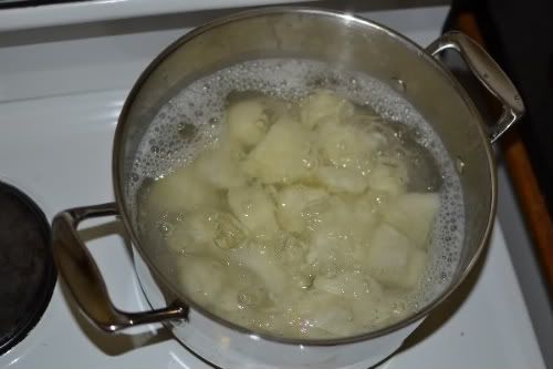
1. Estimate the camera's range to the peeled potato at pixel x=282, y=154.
around 0.804 metres
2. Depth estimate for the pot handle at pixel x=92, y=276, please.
around 0.684 metres
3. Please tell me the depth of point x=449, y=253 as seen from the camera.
around 0.789 metres
